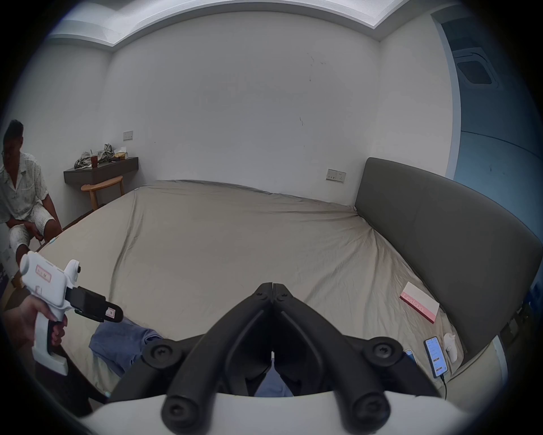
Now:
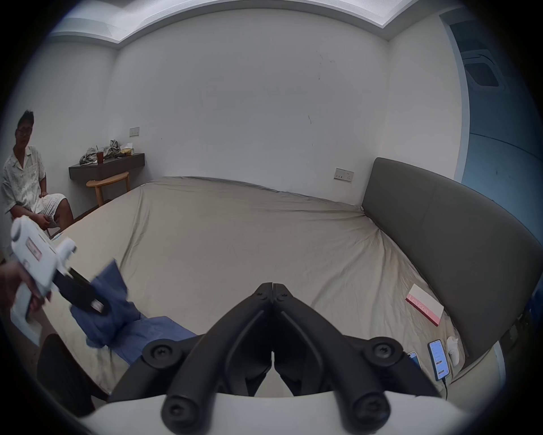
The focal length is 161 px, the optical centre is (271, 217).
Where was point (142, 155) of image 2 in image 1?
[136, 158]
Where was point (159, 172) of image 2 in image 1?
[153, 175]
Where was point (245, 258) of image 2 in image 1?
[237, 259]
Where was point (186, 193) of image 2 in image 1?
[180, 196]
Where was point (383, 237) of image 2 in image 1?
[376, 236]
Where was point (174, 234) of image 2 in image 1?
[167, 237]
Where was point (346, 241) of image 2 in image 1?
[339, 241]
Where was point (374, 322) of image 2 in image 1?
[367, 321]
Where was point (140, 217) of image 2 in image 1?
[134, 221]
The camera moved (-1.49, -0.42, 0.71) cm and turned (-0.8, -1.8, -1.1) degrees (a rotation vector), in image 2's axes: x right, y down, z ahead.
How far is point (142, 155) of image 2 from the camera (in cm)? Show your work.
Match in image 1: (136, 158)
Lens distortion: too large to triangulate
Depth ≈ 128.2 cm
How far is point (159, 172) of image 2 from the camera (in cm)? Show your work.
Match in image 1: (153, 175)
Lens distortion: too large to triangulate
Depth ≈ 138.9 cm
